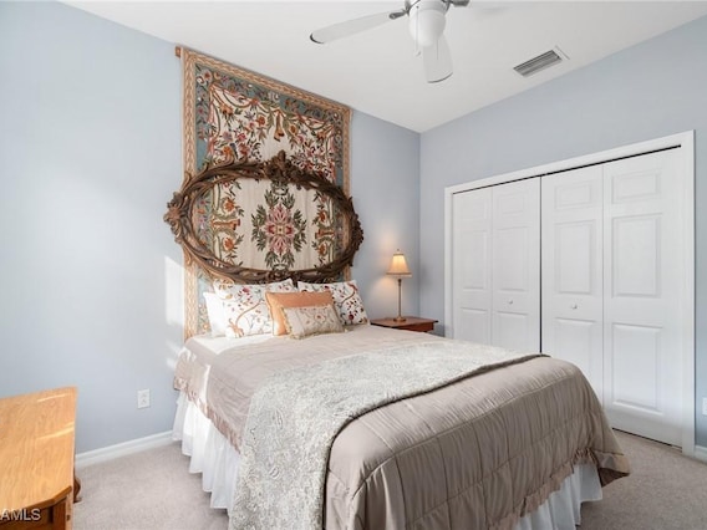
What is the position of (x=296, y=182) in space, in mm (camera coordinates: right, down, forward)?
(-492, -719, 3086)

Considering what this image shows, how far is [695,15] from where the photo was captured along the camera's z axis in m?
2.26

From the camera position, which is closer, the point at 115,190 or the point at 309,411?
the point at 309,411

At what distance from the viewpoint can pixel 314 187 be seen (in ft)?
10.5

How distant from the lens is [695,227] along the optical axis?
2.28 m

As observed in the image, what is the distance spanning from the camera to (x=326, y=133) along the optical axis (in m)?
3.30

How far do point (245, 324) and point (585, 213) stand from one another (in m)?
2.71

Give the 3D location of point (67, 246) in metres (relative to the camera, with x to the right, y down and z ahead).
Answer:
(-1.70, -0.11, 2.11)

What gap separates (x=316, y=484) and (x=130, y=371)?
1.86 metres

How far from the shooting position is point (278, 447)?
4.01 feet

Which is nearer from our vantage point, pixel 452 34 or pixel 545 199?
pixel 452 34

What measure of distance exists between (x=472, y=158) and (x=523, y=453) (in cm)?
294

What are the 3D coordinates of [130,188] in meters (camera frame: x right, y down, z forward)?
(-1.46, -0.50, 2.32)

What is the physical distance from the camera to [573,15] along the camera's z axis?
87.7 inches

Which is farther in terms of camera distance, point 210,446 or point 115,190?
point 115,190

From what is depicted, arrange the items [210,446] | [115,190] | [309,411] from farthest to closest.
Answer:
[115,190] > [210,446] > [309,411]

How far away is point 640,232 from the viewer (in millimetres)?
2527

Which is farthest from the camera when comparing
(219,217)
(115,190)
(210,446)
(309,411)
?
(219,217)

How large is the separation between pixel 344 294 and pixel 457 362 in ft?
4.64

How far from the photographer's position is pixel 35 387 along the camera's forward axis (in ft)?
6.62

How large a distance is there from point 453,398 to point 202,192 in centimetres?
222

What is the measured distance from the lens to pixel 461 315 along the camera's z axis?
3.72m

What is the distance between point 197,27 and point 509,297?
326cm
